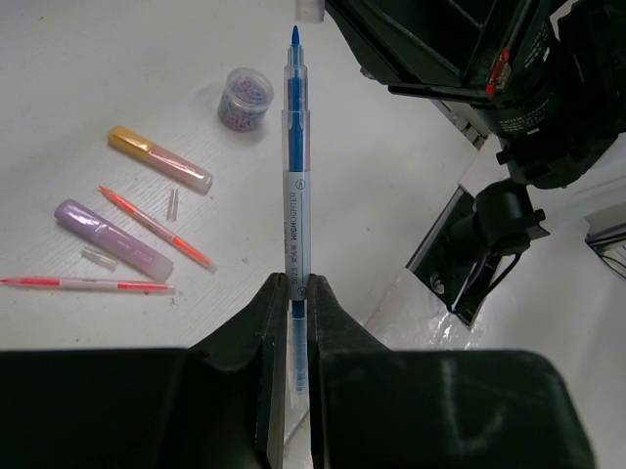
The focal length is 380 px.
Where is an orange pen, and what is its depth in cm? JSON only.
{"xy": [142, 217], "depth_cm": 40.0}
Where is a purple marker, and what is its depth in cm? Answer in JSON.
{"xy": [72, 215], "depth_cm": 36.3}
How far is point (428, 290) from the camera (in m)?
0.526
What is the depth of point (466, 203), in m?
0.621
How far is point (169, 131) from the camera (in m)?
0.452
